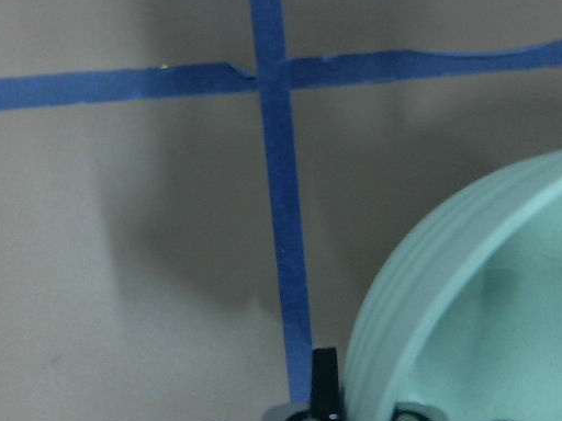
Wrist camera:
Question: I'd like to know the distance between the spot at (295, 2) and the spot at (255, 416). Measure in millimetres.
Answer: roughly 147 mm

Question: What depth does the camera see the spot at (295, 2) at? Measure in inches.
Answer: roughly 6.4 in

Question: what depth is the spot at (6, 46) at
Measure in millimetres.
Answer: roughly 160 mm

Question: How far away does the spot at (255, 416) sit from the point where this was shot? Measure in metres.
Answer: roughly 0.191 m

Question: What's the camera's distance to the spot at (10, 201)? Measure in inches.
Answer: roughly 6.7 in

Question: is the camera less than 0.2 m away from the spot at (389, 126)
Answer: yes

